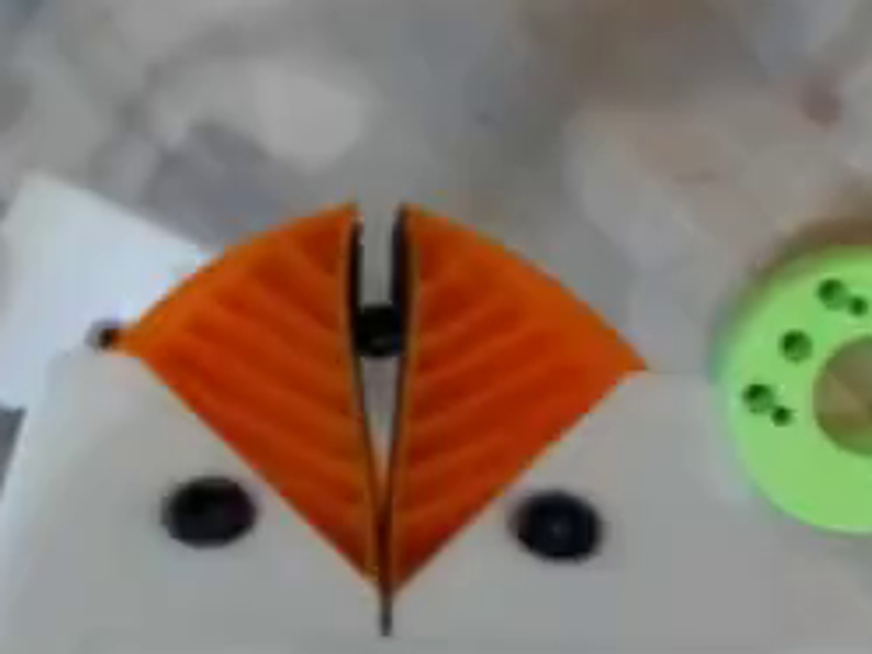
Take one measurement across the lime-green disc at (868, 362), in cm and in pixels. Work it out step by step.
Real size ≈ 8.8 cm
Edge pixels: (868, 250), (868, 533)
Size in the image = 533 - 250 = 283 px
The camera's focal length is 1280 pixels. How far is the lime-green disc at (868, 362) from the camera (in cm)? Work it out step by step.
Distance from the camera = focal length * real size / size in the image = 1280 * 8.8 / 283 = 39.8 cm
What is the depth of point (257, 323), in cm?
15.1
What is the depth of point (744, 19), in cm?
39.2
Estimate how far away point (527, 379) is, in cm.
14.0
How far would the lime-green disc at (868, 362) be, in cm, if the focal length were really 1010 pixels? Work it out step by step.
Distance from the camera = focal length * real size / size in the image = 1010 * 8.8 / 283 = 31.4 cm
